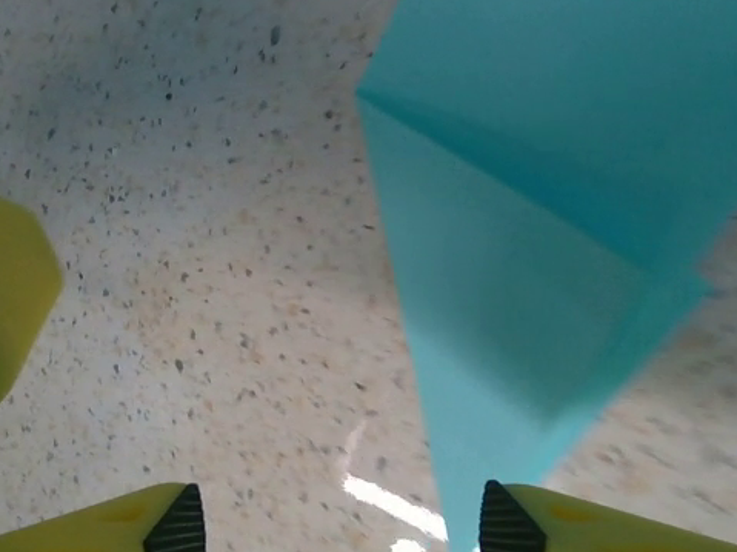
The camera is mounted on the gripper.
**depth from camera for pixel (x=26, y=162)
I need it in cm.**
21.4 cm

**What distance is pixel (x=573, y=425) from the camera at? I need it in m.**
0.146 m

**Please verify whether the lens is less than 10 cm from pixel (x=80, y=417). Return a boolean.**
False

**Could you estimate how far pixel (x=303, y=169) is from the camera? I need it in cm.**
17.1 cm

